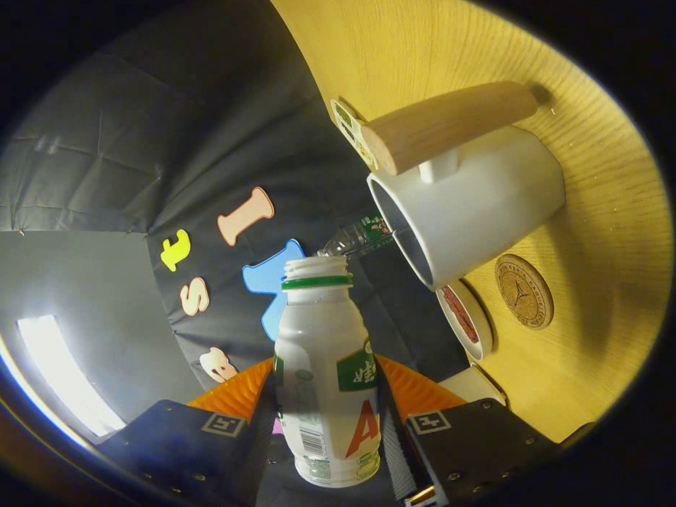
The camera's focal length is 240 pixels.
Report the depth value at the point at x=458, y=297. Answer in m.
0.314 m
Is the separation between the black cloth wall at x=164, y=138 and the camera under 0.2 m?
no
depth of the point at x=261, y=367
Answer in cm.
11.0 cm
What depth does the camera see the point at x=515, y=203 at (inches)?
3.4 in
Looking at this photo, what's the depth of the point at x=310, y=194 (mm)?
813 mm
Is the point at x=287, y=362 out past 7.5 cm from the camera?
yes
